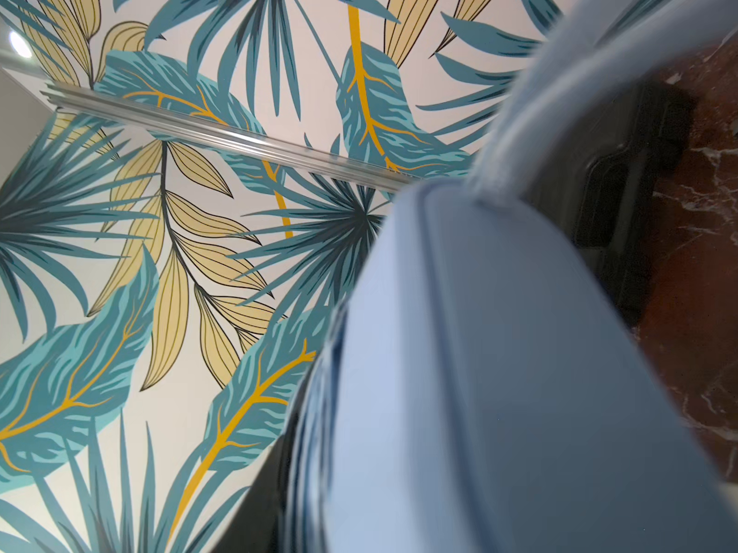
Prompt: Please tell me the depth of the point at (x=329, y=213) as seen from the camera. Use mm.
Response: approximately 644 mm

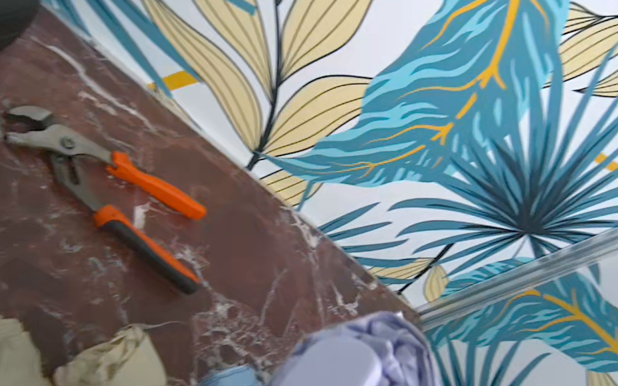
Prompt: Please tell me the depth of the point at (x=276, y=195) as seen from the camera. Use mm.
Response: approximately 714 mm

